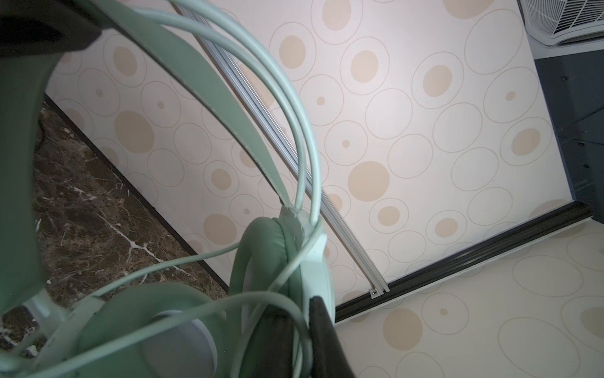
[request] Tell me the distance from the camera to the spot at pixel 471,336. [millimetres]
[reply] ~465 millimeters
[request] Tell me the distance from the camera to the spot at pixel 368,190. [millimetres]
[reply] ~555 millimeters
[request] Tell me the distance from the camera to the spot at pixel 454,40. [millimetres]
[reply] ~426 millimeters
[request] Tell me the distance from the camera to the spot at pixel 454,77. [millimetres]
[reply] ~448 millimeters
